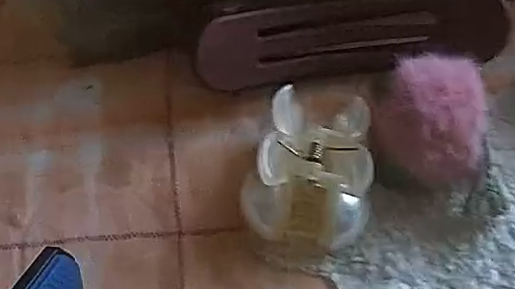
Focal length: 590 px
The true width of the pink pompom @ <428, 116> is 3.4 cm.
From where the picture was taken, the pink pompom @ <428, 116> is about 16.9 cm away.
